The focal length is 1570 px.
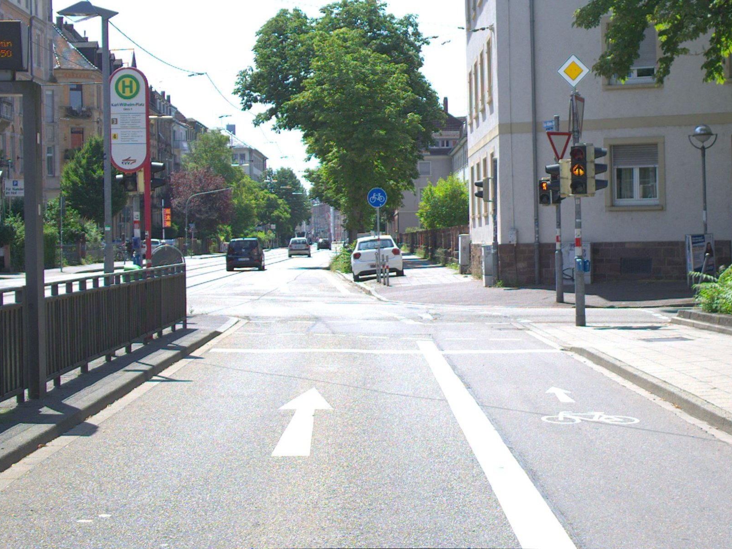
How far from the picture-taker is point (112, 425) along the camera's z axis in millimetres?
12865

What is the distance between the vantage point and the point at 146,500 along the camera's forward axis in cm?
920

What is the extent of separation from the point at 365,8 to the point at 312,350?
59621 mm

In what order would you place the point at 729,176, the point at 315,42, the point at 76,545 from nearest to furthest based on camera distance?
the point at 76,545 → the point at 729,176 → the point at 315,42

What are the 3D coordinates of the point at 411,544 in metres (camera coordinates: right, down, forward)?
(0.23, 1.33, 7.79)

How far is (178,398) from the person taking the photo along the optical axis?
14952mm

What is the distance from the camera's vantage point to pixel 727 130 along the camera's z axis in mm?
37720

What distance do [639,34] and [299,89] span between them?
47742 mm

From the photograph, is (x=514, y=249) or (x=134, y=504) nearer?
(x=134, y=504)

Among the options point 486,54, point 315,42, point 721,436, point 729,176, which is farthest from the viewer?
point 315,42

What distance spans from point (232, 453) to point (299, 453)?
480mm

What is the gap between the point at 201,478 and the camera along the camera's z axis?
10.1m

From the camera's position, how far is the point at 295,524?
8.40 m

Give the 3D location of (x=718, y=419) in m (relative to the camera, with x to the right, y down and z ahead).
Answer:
(2.86, 1.17, 12.68)

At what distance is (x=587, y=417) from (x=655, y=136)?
85.7 ft

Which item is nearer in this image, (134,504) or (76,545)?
(76,545)

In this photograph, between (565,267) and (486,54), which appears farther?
(486,54)

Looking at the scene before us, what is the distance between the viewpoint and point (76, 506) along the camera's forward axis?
29.6ft

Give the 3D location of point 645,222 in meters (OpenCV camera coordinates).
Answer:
(6.93, -1.27, 38.71)

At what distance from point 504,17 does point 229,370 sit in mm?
24664

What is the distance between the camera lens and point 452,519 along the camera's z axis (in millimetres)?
8432

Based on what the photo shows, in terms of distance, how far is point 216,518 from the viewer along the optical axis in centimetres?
859

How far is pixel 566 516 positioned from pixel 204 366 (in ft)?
34.4
